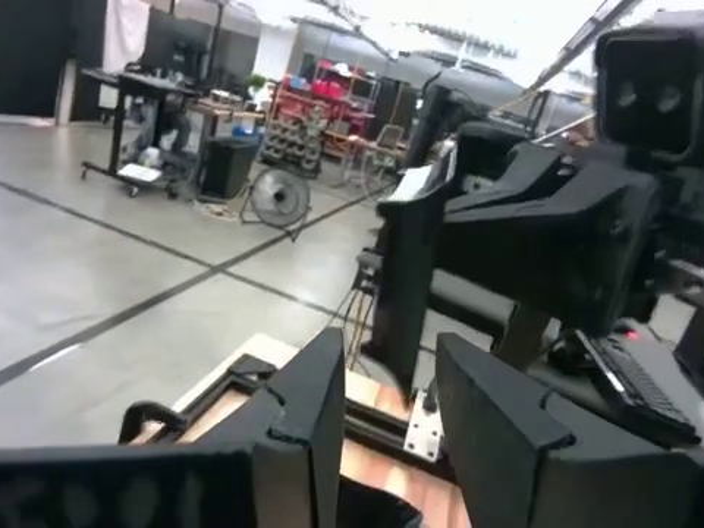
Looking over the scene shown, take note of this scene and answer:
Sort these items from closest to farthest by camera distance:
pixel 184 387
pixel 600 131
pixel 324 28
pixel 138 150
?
pixel 600 131 < pixel 184 387 < pixel 138 150 < pixel 324 28

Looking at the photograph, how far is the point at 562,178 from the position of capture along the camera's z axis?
0.191 metres

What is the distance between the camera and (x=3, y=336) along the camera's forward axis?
201.0 cm

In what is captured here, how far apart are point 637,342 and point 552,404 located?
1371mm

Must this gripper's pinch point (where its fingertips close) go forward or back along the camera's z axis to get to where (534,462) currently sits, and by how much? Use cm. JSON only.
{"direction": "back", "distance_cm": 4.8}

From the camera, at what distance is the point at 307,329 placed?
2.850 meters

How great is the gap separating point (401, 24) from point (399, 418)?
518.8 centimetres

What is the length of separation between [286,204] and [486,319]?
3518mm

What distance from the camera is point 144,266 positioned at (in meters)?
2.999

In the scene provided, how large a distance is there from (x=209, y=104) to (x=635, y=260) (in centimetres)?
464.7

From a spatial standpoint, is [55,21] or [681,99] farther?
[55,21]

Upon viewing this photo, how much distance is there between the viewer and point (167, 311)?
258.6cm

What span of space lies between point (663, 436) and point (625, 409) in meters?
0.080

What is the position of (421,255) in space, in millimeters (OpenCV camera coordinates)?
(19, -2, 131)

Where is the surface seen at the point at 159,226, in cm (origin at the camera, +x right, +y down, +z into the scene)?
(-147.3, -28.4, 362.4)

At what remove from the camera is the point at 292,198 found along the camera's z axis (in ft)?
14.168

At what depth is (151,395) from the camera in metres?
1.950

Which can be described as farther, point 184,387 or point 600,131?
point 184,387

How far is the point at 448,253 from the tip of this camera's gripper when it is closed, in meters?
0.062

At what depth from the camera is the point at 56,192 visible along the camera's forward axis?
3.658m

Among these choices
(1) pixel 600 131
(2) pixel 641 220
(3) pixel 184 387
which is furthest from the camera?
(3) pixel 184 387

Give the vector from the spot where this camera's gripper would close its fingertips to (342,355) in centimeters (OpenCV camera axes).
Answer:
(-1.2, -0.3, -1.9)

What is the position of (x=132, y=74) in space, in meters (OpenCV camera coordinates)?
(-1.789, -1.547, 3.864)

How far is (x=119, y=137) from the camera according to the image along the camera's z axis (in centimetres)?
413.3

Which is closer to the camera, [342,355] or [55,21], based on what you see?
[342,355]

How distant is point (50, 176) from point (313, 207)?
2393 millimetres

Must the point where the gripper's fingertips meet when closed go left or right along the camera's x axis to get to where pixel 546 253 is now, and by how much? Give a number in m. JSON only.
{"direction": "right", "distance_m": 0.059}
